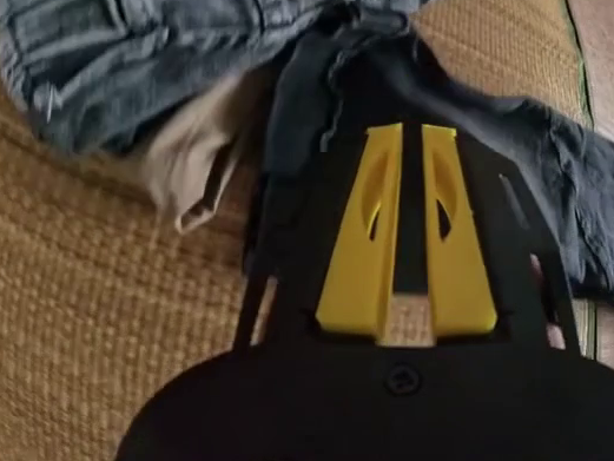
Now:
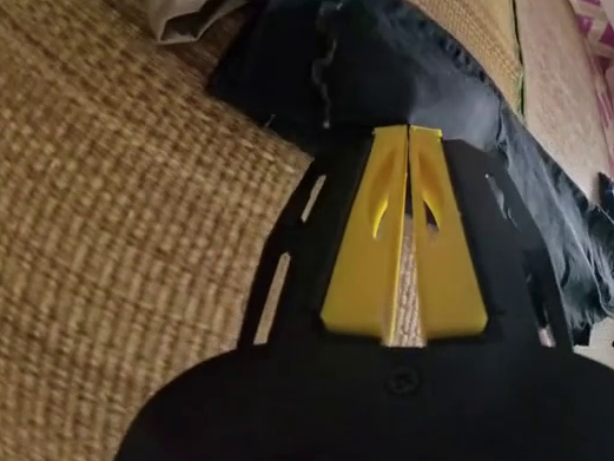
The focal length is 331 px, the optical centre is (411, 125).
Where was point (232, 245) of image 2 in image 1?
hidden
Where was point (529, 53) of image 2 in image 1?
[588, 26]
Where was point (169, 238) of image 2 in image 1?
hidden
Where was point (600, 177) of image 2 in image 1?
out of view
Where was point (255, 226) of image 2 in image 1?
hidden
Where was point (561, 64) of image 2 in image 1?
out of view
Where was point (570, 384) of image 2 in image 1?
on the gripper
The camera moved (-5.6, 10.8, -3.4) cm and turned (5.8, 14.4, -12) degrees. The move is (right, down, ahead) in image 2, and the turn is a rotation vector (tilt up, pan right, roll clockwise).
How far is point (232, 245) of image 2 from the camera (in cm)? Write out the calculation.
Same point in image 1: hidden, so can't triangulate
Estimated depth ≈ 19.2 cm
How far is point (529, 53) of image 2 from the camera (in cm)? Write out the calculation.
Same point in image 1: (588, 26)
Lens distortion: too large to triangulate
Estimated depth ≈ 85.6 cm
